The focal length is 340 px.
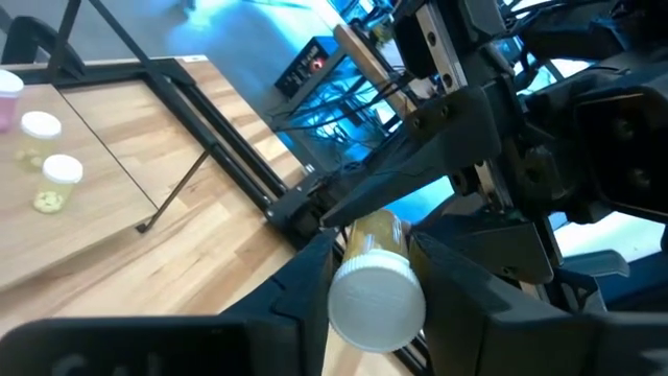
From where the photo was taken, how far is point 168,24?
2117 mm

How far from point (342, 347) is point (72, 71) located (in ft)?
1.814

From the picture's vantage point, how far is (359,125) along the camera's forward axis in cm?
272.2

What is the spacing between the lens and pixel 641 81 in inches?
4.59

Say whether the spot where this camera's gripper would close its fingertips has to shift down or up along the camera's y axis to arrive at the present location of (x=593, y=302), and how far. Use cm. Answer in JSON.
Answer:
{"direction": "down", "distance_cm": 3.3}

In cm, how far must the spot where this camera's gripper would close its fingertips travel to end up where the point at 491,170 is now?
8.4

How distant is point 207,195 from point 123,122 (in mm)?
157

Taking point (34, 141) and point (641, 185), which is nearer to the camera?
point (641, 185)

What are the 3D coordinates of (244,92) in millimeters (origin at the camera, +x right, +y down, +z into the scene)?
(-621, -663, 2262)

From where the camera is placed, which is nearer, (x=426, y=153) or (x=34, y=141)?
(x=426, y=153)

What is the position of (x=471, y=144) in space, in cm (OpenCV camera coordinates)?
(5.5, -1.9, 13.8)

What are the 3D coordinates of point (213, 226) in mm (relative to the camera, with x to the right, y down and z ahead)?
(-182, 51, 496)

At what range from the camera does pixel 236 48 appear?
99.14 inches

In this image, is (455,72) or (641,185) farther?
(455,72)

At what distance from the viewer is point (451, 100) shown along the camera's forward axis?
0.469 feet

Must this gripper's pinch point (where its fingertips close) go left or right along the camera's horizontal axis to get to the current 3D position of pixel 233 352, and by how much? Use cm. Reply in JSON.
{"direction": "left", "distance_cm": 2.1}

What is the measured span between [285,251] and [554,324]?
54.2cm

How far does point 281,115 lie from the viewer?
2093mm

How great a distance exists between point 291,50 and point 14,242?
3.216 metres

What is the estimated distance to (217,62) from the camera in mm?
2243

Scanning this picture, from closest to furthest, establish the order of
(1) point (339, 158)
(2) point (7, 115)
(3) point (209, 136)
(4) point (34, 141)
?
(4) point (34, 141)
(2) point (7, 115)
(3) point (209, 136)
(1) point (339, 158)

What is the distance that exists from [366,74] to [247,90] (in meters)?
0.970

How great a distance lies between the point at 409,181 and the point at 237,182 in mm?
484

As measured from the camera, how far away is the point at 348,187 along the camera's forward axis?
0.508 meters

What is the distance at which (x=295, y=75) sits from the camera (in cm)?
253.4

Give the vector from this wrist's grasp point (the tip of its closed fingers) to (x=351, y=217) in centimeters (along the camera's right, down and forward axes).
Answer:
(-0.4, -0.8, 2.9)

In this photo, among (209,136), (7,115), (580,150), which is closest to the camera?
(580,150)
